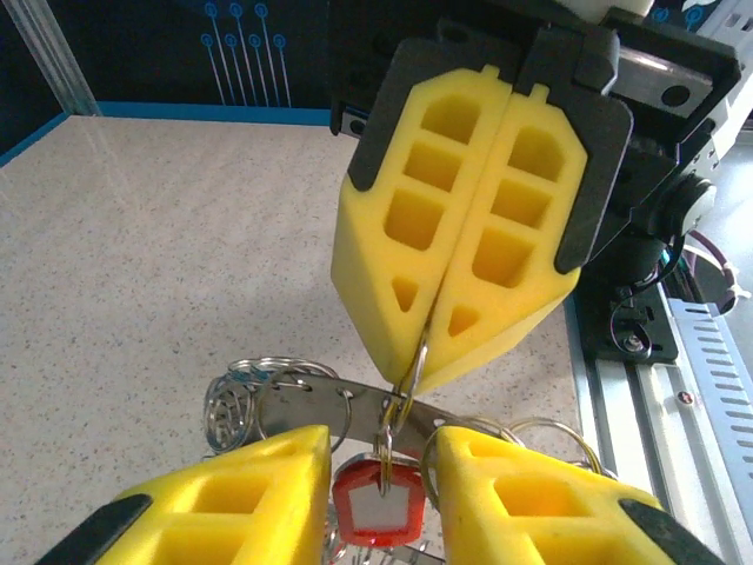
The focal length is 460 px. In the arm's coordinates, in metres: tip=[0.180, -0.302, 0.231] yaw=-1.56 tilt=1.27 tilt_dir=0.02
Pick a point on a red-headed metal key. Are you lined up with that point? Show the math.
Red-headed metal key: pixel (377, 507)
Going straight down, the gripper lands at: (384, 469)
Gap right in the picture ≈ -0.002 m
Gap up in the picture ≈ -0.003 m
Picture right, in the arm's axes = (cos(yaw), sin(yaw)) = (cos(-1.56), sin(-1.56)) = (0.011, -1.000)
Picture up, in the arm's axes = (-sin(yaw), cos(yaw)) = (1.000, 0.011)
Move = gap right × picture right + gap up × picture up = -0.002 × (0.011, -1.000) + (-0.003) × (1.000, 0.011) = (-0.003, 0.002) m
Goal = tip + move = (0.180, -0.302) + (-0.003, 0.002) = (0.177, -0.300) m
Length of the move = √((-0.003)² + 0.002²) = 0.004 m
Lined up (within 0.02 m)? 0.004 < 0.02, so yes
